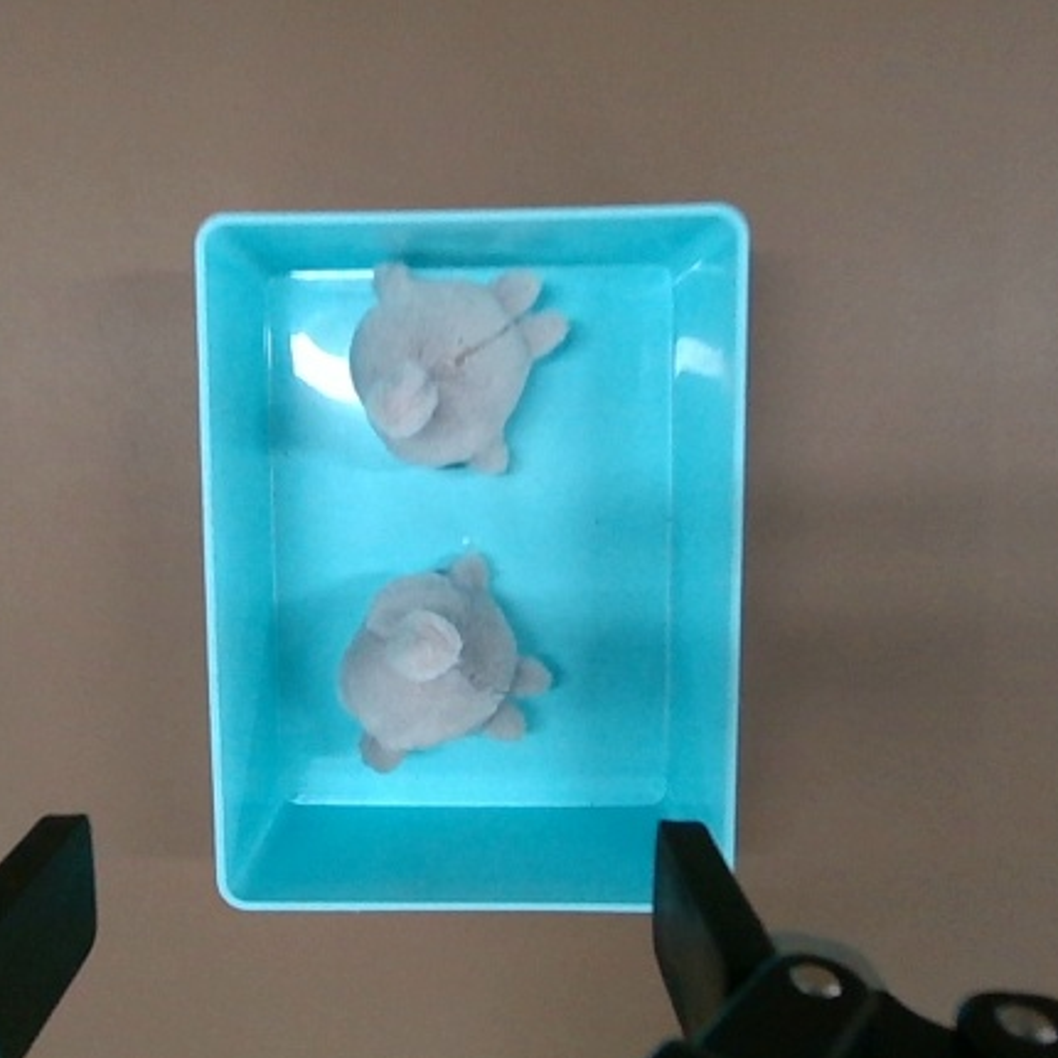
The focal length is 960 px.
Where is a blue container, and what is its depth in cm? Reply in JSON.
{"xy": [608, 535], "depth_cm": 52.9}
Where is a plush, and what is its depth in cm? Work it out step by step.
Position in the image: (444, 350)
Edge pixels: (445, 465), (465, 282)
Span in pixels = sqrt((465 - 445)**2 + (465 - 282)**2) = 184 px
Actual span ~ 9.3 cm
Distance = focal length * actual span / span in pixels = 960 * 9.3 / 184 = 48.5 cm
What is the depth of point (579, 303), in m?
0.52
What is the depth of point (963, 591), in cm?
52.4
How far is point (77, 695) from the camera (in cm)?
54.7
